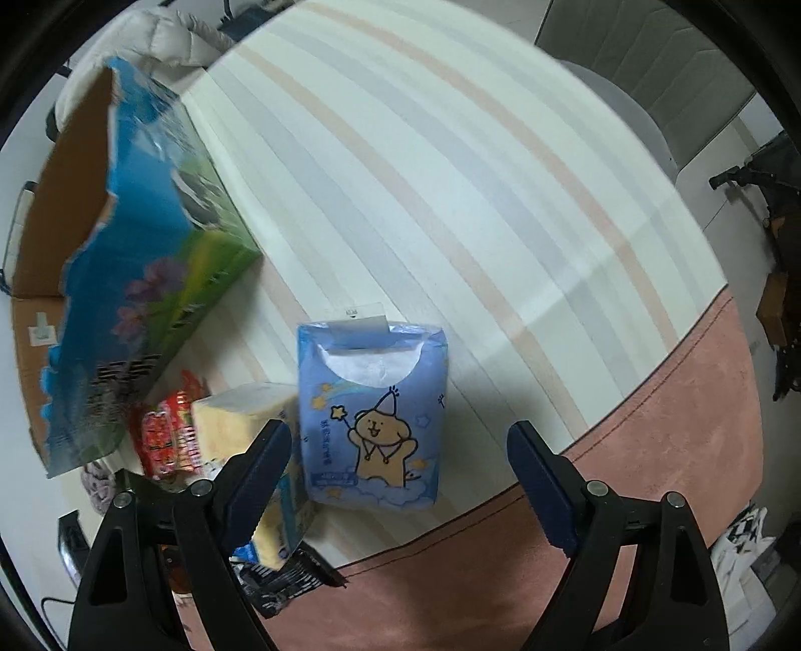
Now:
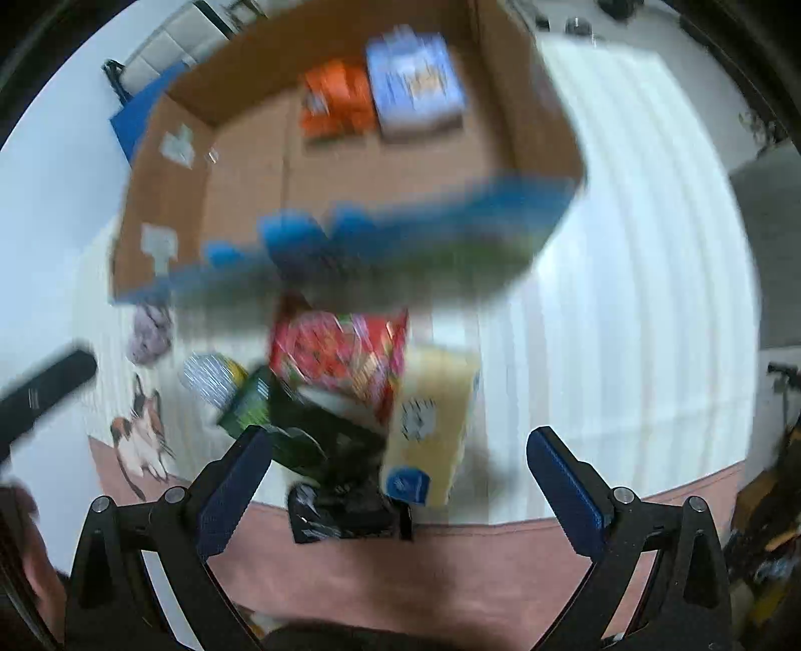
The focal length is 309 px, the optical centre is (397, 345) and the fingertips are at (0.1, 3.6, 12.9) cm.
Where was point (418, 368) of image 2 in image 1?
[204, 430]
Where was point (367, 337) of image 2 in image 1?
[172, 416]
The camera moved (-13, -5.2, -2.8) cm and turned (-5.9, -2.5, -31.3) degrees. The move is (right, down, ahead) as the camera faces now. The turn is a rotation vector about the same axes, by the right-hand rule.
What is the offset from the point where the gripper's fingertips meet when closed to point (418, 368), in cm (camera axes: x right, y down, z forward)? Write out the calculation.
In image 1: (204, 430)
Lens distortion: too large to triangulate
Estimated depth ≈ 18.4 cm
Right of the camera = (x - centre x) * depth / focal length = (418 - 397) * 18.4 / 309 = 1.3 cm
Down from the camera = (y - centre y) * depth / focal length = (368 - 345) * 18.4 / 309 = 1.4 cm
Offset = (right, down, depth) - fingertips = (1.3, 1.4, 18.4) - (0.1, 3.6, 12.9) = (1.2, -2.2, 5.5) cm
Would closing now pinch that exact spot? no
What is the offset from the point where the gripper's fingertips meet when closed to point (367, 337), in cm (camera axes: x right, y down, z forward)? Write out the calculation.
In image 1: (172, 416)
Lens distortion: too large to triangulate
Estimated depth ≈ 20.1 cm
Right of the camera = (x - centre x) * depth / focal length = (367 - 397) * 20.1 / 309 = -2.0 cm
Down from the camera = (y - centre y) * depth / focal length = (337 - 345) * 20.1 / 309 = -0.5 cm
Offset = (right, down, depth) - fingertips = (-2.0, -0.5, 20.1) - (0.1, 3.6, 12.9) = (-2.1, -4.1, 7.2) cm
Would closing now pinch that exact spot? no
